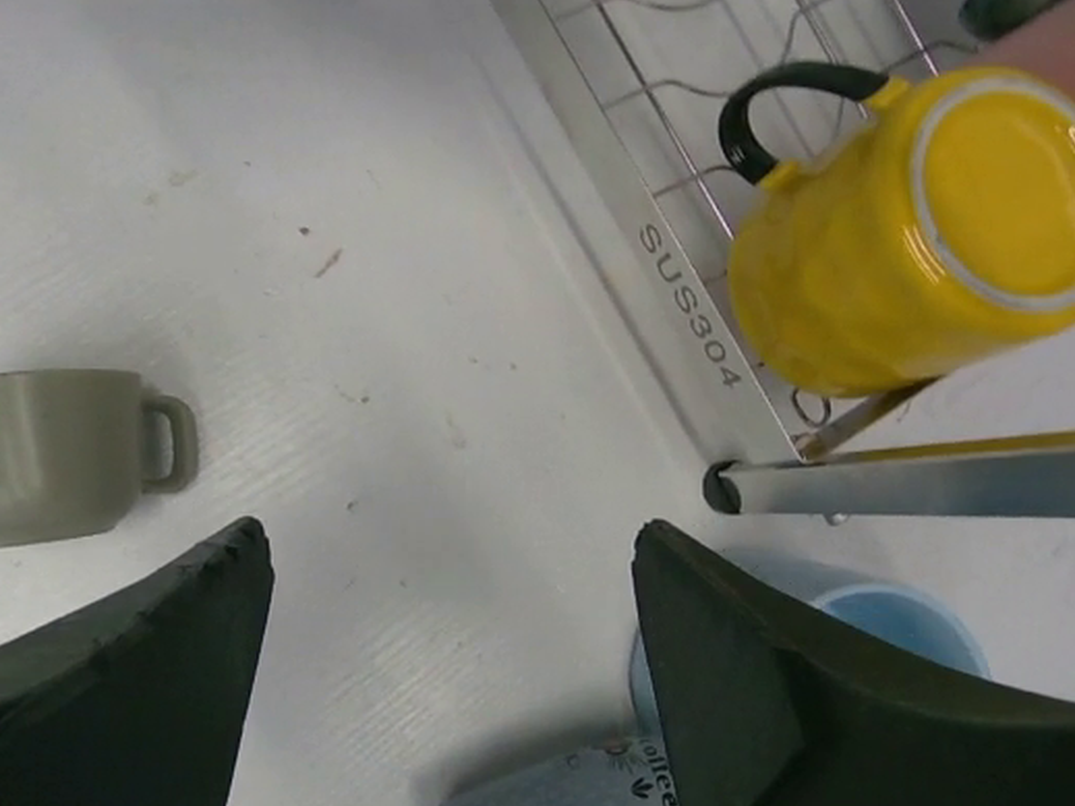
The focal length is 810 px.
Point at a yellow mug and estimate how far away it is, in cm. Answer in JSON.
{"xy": [951, 237], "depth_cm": 21.9}
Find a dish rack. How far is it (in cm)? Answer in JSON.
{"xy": [626, 40], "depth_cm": 35.6}
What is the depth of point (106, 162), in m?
0.315
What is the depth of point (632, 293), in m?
0.349
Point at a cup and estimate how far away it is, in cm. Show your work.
Position in the image: (36, 450)
Opposite edges: (53, 369), (76, 537)
Span in the image = sqrt((76 - 53)**2 + (537 - 369)**2) = 170 px
True span ~ 5.4 cm
Depth = focal length * true span / span in the image = 810 * 5.4 / 170 = 25.7 cm
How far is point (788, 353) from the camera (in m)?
0.284
